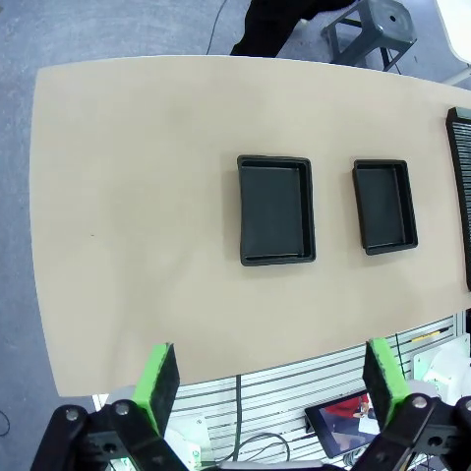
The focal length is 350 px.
the shallow black rectangular plastic tray at pixel [275, 185] measured width: 0.13 m
length (the shallow black rectangular plastic tray at pixel [275, 185]): 0.19 m
